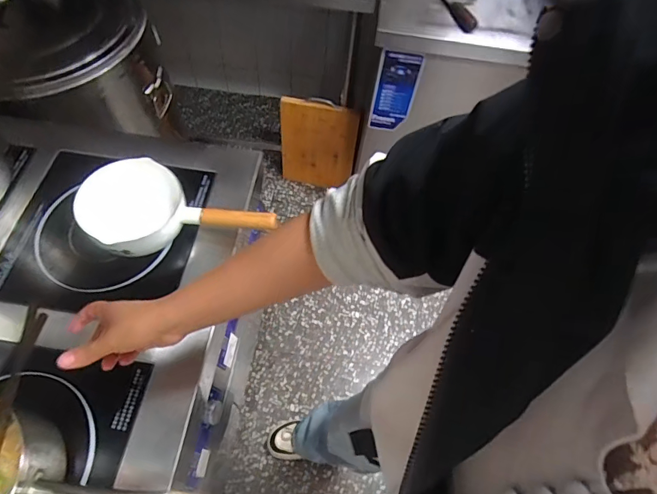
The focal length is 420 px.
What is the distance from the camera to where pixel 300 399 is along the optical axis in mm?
1341

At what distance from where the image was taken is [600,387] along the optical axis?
0.649 feet

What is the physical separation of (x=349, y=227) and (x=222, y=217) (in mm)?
374

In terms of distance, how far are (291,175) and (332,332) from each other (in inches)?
25.69

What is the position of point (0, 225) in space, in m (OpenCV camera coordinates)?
(-0.627, -0.041, 0.800)

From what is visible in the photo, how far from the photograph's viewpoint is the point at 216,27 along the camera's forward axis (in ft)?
5.188

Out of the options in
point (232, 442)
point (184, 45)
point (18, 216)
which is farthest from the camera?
point (184, 45)

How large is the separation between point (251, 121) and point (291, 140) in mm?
394

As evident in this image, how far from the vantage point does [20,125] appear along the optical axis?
2.667 ft

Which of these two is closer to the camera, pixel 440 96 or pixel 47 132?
pixel 47 132

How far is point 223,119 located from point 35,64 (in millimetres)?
894

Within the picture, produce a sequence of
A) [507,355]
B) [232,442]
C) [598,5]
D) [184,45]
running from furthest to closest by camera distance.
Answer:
[184,45] > [232,442] > [507,355] > [598,5]

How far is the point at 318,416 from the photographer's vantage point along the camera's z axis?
1195 millimetres

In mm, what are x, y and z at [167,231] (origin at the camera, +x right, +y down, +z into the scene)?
(-264, -25, 687)

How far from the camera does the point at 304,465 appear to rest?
1.254m

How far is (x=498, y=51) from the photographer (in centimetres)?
106.0

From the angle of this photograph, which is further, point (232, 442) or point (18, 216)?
point (232, 442)

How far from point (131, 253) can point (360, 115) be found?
997mm

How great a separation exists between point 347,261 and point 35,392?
524 mm

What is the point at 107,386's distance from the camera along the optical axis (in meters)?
0.601

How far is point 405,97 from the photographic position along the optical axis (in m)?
1.216

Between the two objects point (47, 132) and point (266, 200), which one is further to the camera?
point (266, 200)

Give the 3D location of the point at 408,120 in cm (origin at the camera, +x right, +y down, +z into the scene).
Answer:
(24.6, -39.1, 130.1)
